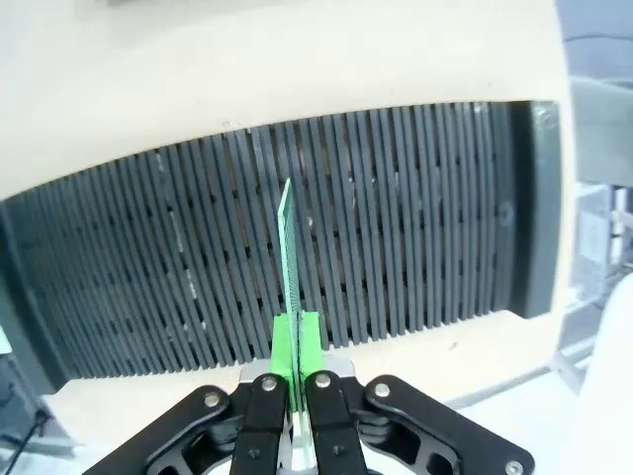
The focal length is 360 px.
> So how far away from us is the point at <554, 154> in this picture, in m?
0.223 metres
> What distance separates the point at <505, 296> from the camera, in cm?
28.3 centimetres
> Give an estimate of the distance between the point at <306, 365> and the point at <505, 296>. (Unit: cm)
23.8 centimetres
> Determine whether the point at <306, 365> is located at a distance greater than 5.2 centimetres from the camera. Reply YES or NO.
YES
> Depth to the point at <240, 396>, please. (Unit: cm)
9.9 centimetres
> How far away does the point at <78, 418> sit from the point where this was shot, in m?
0.311 metres
